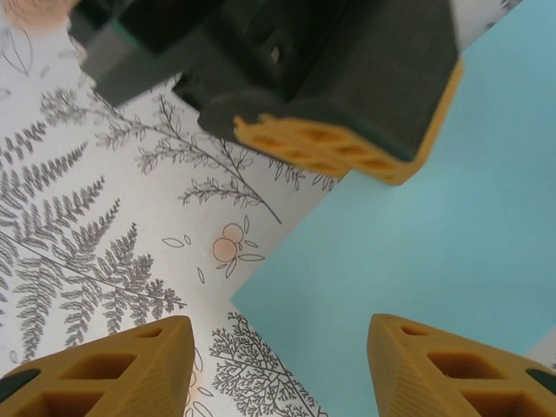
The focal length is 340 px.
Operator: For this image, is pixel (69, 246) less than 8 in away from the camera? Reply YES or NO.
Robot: YES
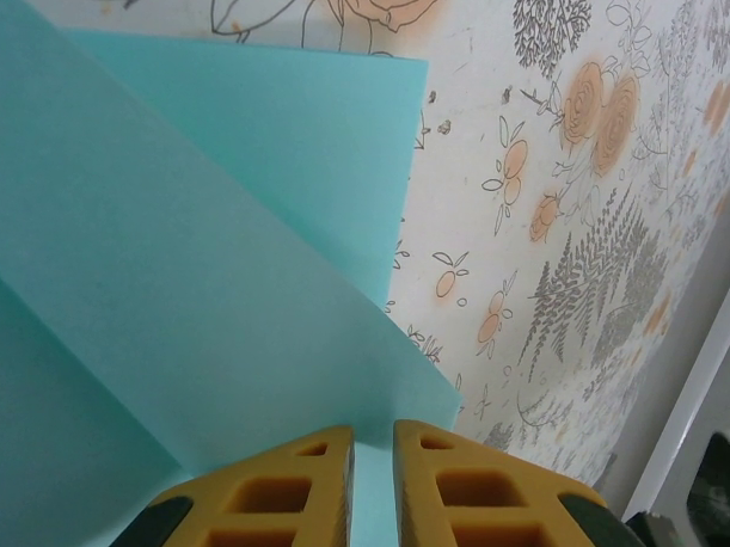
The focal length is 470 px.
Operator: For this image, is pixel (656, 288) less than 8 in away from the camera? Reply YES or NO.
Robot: NO
